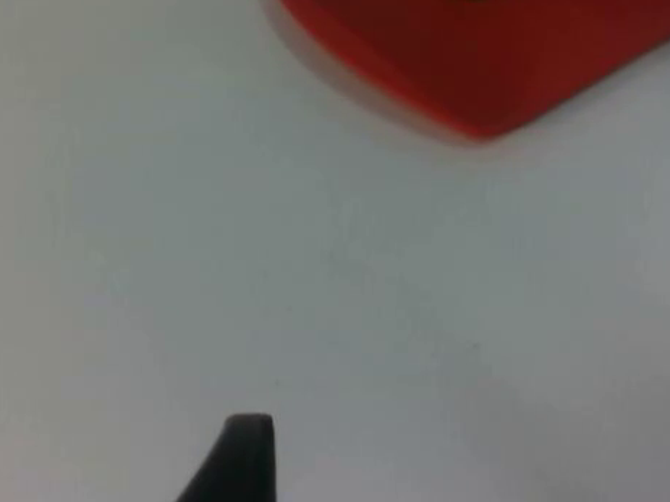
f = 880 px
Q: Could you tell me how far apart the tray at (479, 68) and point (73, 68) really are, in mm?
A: 287 mm
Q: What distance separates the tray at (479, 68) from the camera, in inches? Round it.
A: 24 in
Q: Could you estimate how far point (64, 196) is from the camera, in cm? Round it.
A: 55 cm
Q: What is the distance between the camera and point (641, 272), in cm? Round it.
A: 49 cm
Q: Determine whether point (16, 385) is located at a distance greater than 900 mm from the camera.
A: No
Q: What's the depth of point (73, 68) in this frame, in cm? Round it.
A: 63 cm
